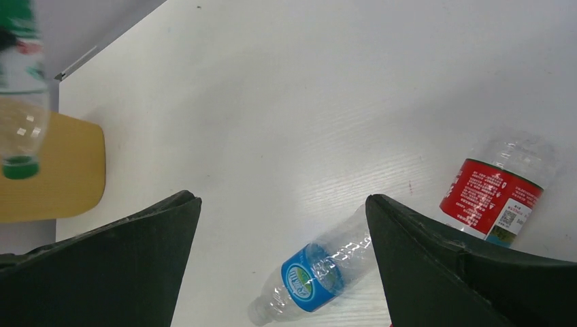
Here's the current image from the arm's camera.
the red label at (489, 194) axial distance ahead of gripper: 51 mm
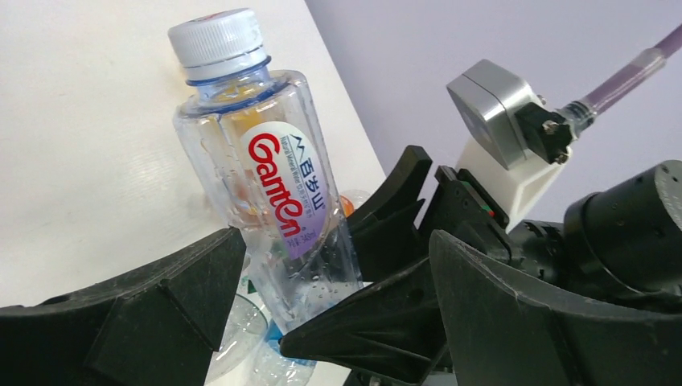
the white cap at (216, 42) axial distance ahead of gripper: 33 mm
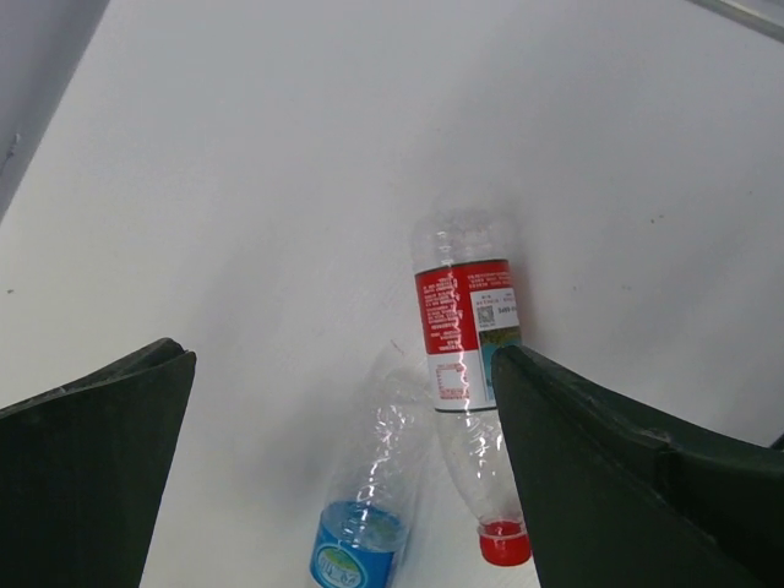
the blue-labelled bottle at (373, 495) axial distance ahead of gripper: 60 mm
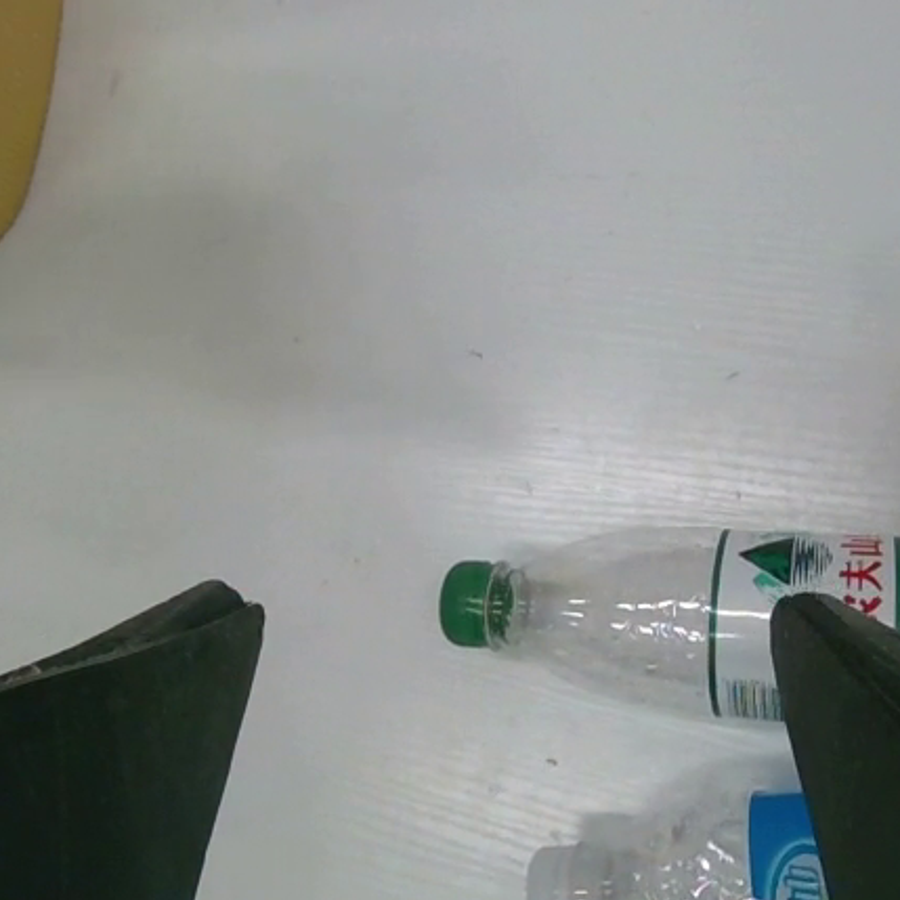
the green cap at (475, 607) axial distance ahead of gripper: 96 mm
